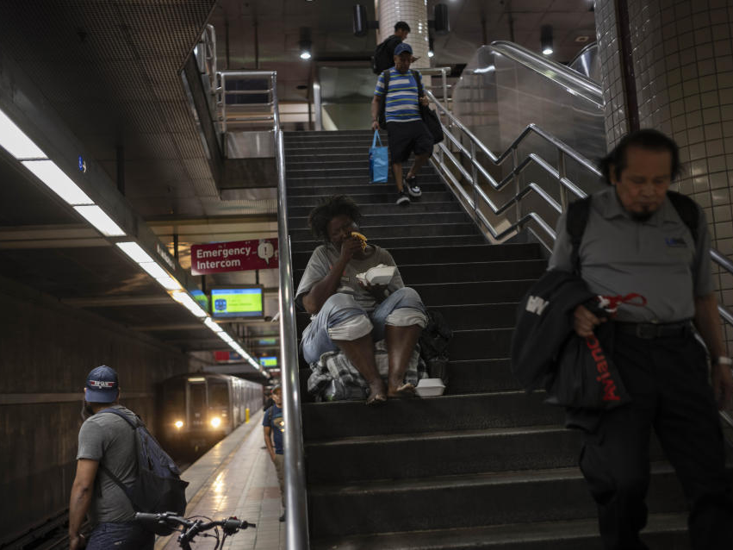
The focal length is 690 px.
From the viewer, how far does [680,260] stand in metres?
2.20

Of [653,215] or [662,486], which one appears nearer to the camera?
[653,215]

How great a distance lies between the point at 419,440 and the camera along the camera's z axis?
3.28 meters

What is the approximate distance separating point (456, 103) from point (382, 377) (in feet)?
28.4

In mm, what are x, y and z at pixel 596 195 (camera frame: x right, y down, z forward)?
(761, -264, 2300)

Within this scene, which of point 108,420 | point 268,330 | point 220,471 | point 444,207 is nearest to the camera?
point 108,420

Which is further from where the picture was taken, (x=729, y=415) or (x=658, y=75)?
(x=658, y=75)

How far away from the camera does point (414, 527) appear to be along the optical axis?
9.69 ft

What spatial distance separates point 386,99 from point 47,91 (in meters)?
3.47

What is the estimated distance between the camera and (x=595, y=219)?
88.7 inches

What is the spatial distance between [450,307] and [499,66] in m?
5.58

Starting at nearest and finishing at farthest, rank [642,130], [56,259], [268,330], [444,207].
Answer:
[642,130], [444,207], [56,259], [268,330]

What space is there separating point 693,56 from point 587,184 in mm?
2356

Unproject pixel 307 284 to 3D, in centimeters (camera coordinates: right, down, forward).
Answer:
(-34, 6, 391)

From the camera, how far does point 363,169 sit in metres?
8.60

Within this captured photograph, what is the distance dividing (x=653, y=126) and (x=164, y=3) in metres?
3.73

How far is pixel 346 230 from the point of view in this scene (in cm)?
401

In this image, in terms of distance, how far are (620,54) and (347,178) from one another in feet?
13.3

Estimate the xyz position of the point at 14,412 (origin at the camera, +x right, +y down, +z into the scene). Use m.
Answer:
(-5.33, 2.08, 10.34)

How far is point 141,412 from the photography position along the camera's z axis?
19.5 meters

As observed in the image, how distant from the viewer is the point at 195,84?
26.4 feet

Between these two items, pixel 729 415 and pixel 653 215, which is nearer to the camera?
pixel 653 215

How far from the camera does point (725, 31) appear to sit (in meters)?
3.77
